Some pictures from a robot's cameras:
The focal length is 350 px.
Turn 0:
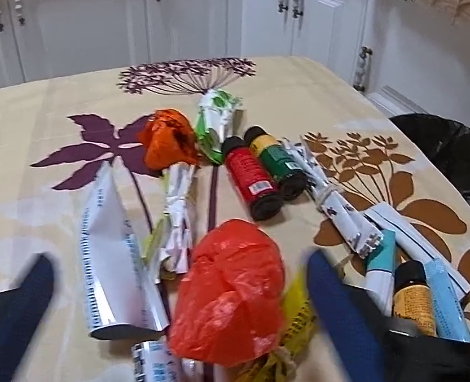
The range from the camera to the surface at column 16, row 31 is 82.4 cm.
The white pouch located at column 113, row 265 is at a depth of 16.2 cm.
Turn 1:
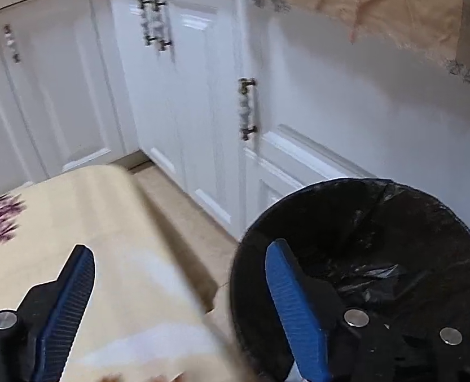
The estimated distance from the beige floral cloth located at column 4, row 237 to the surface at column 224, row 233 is 79.1 cm.
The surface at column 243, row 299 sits 30.2 cm from the camera.
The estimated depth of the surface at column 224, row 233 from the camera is 100.5 cm.
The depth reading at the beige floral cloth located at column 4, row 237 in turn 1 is 23.4 cm.
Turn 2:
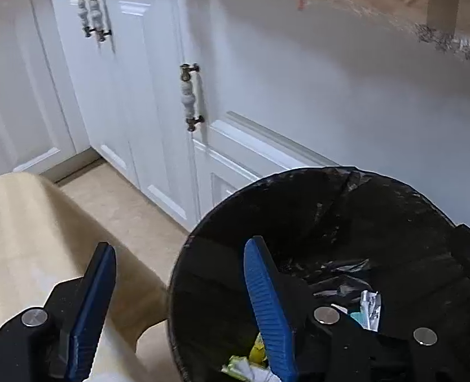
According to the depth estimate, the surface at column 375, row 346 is 7.7 cm from the camera.
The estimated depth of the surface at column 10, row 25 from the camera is 71.1 cm.
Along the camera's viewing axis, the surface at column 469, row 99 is 25.3 cm out.
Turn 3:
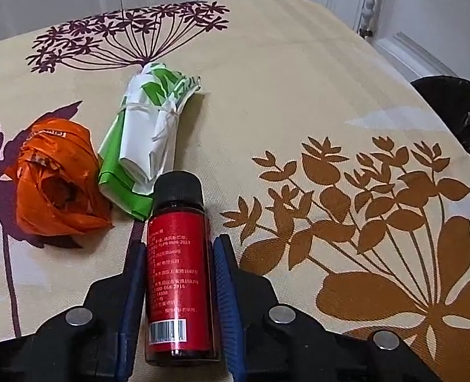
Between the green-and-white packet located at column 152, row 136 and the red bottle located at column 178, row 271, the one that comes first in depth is the red bottle.
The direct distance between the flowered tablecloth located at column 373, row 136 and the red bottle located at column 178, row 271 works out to 13.6 cm.
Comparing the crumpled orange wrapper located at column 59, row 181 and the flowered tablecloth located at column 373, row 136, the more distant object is the flowered tablecloth.
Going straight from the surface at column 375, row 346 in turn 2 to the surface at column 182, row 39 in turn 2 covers 51.0 cm.
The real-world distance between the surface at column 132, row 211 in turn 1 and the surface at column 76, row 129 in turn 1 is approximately 91.4 cm.
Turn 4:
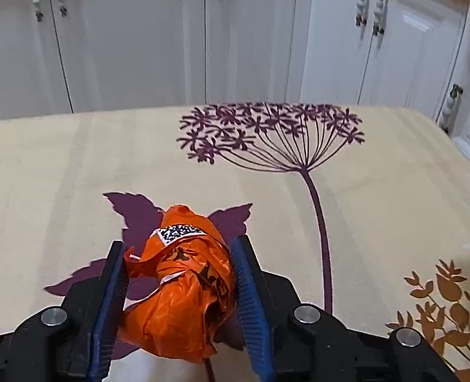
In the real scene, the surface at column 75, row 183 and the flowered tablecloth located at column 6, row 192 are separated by 5.7 cm, point to point.
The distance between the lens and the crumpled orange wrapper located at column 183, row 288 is 9.4 cm.
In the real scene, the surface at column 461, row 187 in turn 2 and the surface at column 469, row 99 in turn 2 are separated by 9.4 cm, point to point.
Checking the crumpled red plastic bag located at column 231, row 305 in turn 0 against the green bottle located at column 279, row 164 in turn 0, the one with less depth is the crumpled red plastic bag.
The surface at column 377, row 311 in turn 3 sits 12.7 cm from the camera.
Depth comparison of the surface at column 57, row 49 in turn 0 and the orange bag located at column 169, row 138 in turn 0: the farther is the surface at column 57, row 49 in turn 0.
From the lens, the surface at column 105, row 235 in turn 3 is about 13.9 cm away.
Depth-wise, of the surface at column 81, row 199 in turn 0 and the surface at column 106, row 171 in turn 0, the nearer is the surface at column 106, row 171 in turn 0.
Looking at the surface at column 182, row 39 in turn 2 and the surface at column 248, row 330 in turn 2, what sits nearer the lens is the surface at column 248, row 330 in turn 2.
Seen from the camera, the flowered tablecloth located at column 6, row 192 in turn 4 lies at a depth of 21.6 cm.
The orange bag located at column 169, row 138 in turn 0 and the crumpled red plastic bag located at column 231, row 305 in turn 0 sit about 15.2 cm from each other.
